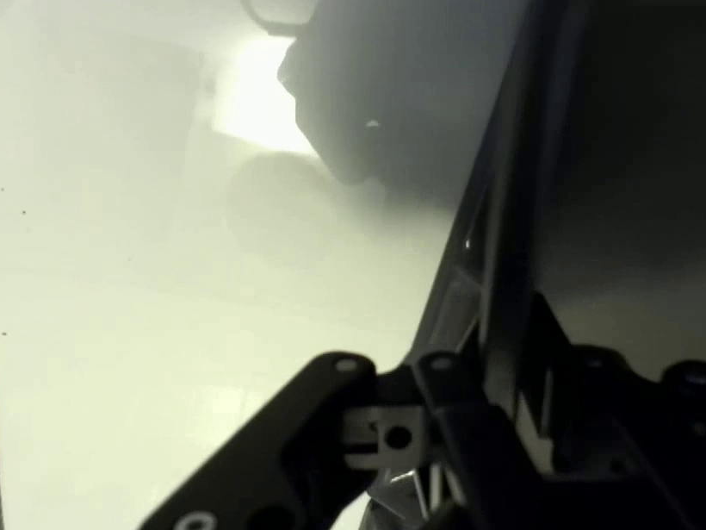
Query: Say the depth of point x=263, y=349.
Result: 22.3 centimetres
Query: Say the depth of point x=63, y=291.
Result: 21.1 centimetres
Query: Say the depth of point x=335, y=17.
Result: 16.8 centimetres
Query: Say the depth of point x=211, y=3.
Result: 16.6 centimetres
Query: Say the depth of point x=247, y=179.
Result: 19.1 centimetres
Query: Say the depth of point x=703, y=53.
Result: 14.3 centimetres
